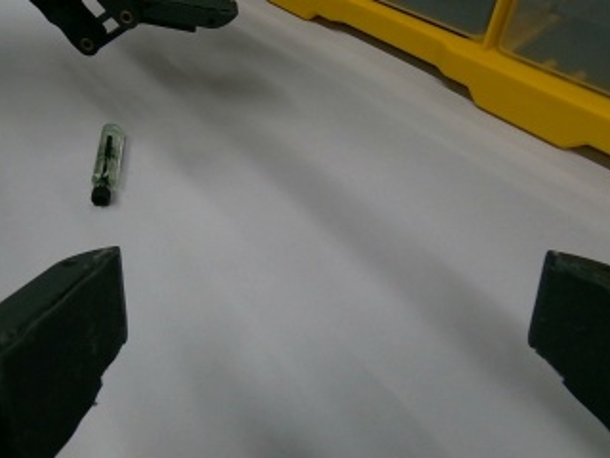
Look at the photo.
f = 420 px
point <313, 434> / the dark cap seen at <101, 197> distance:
13.5 cm
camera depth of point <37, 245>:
17.4 cm
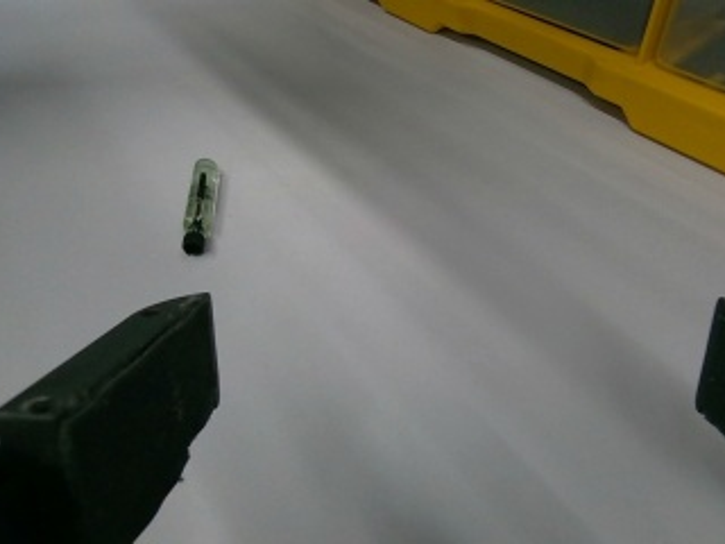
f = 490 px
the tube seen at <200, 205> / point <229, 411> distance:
9.4 cm
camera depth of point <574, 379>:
14.4 cm
